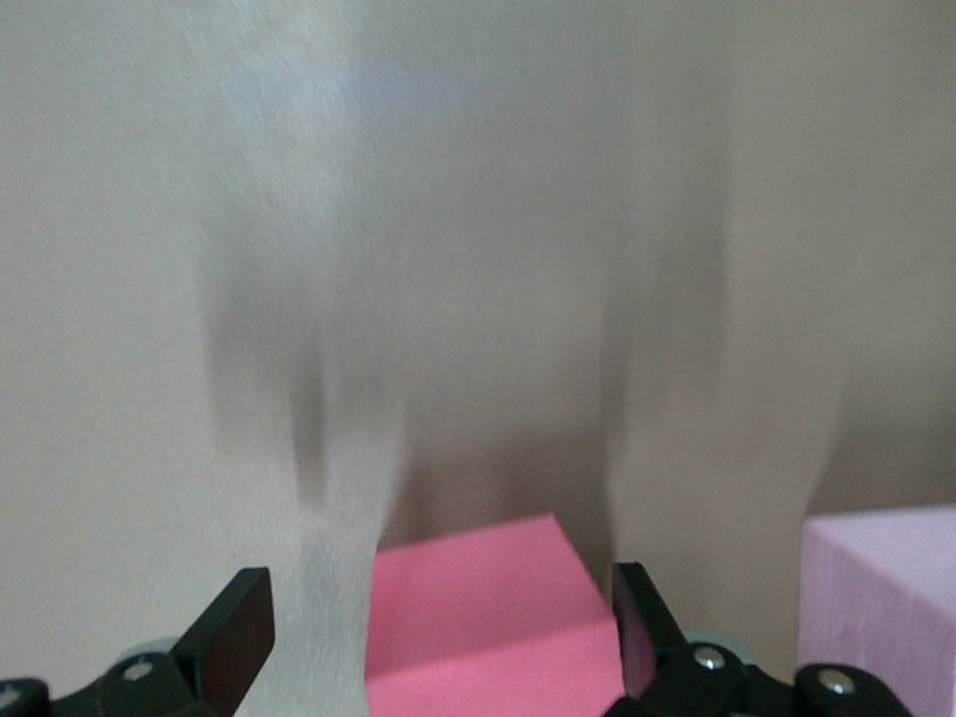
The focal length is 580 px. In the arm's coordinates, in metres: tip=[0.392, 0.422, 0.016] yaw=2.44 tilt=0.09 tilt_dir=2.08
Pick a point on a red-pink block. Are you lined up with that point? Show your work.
Red-pink block: pixel (493, 623)
Where the gripper would land: (443, 571)
Error right in the image ≈ 0.012 m
Error up in the image ≈ 0.002 m
Image right, in the arm's axes = (cos(yaw), sin(yaw)) = (cos(2.44), sin(2.44)) = (-0.764, 0.645)
Image up, in the arm's axes = (-sin(yaw), cos(yaw)) = (-0.645, -0.764)
Move = error right · image right + error up · image up = 0.012 · (-0.764, 0.645) + 0.002 · (-0.645, -0.764) = (-0.010, 0.006) m
New position = tip + move = (0.392, 0.422) + (-0.010, 0.006) = (0.382, 0.428) m
Length of the move = √((-0.010)² + 0.006²) = 0.012 m
Lined up (within 0.02 m)? 0.012 < 0.02, so yes
